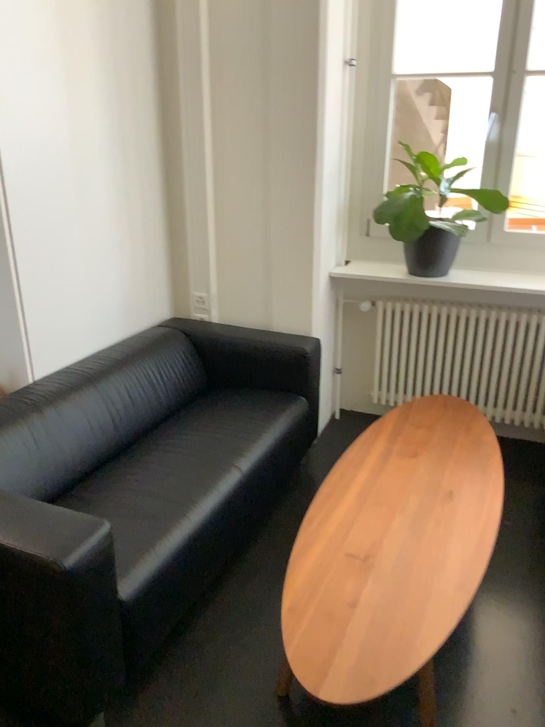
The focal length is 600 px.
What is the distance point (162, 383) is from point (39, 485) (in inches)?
31.4

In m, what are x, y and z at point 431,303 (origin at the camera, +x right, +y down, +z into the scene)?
(0.82, -0.27, 3.10)

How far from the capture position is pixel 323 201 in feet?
9.41

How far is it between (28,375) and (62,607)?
3.73 ft

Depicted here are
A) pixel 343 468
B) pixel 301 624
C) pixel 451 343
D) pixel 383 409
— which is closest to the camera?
pixel 301 624

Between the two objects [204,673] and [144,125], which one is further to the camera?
[144,125]

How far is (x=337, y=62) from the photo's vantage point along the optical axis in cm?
282

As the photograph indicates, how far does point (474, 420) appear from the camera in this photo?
2576 mm

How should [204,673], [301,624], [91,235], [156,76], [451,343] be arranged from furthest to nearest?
[451,343], [156,76], [91,235], [204,673], [301,624]

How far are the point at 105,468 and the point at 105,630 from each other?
0.76 metres

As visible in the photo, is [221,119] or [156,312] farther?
[156,312]

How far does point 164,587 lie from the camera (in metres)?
1.83

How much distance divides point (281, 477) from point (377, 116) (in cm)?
192

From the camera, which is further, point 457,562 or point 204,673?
point 204,673

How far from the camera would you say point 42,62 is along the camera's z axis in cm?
222

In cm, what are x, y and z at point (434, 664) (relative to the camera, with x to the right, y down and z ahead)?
(50, 95, 186)

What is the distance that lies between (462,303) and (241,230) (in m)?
1.17

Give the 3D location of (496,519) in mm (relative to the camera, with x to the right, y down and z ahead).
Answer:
(754, 549, 2014)

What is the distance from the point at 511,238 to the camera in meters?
3.06

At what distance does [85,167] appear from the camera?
8.28ft

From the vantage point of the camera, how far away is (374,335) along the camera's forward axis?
3.35m

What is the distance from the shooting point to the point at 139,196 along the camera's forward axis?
2.91 meters

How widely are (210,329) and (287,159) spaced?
880 mm
